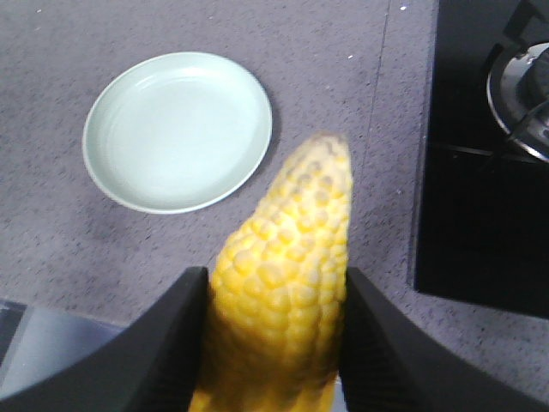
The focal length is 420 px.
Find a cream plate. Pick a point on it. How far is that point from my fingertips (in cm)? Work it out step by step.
Where the fingertips would meet: at (275, 298), depth: about 12.0 cm
Cream plate: at (177, 130), depth: about 46.4 cm
Forward = object depth - fingertip depth = 46.4 - 12.0 = 34.4 cm
Right of the fingertips: about -10.6 cm
Down from the fingertips: about -9.8 cm
Distance = sqrt(forward^2 + right^2 + down^2) = sqrt(34.4^2 + (-10.6)^2 + (-9.8)^2) = 37.3 cm
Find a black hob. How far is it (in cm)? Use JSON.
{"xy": [483, 245], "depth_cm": 39.7}
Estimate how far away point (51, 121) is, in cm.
49.0
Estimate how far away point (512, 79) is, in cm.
47.6
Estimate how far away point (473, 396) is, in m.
0.063
